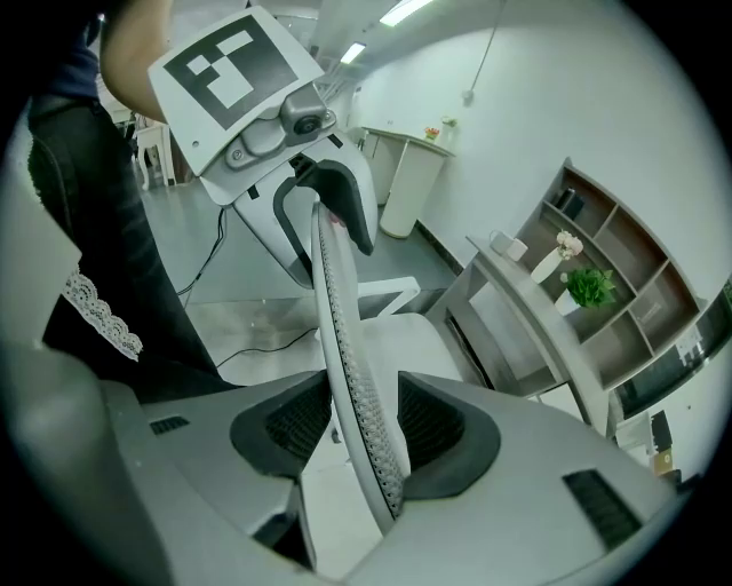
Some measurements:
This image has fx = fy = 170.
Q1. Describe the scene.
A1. A fisheye view shows two grippers holding a pale object with a textured, perforated side in a white-walled room. A person in dark trousers stands at the left, and a desk and shelves with a plant and flowers are at the right. A pale counter stands further back under ceiling lights.

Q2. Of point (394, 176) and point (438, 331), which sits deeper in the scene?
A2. point (394, 176)

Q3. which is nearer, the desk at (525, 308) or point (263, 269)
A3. the desk at (525, 308)

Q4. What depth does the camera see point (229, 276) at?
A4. approximately 719 millimetres

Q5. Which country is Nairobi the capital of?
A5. Kenya

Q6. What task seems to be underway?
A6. Gripping a white, basket-like object

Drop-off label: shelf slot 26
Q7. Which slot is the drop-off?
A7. Slot 26

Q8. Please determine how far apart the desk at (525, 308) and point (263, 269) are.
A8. approximately 1161 millimetres

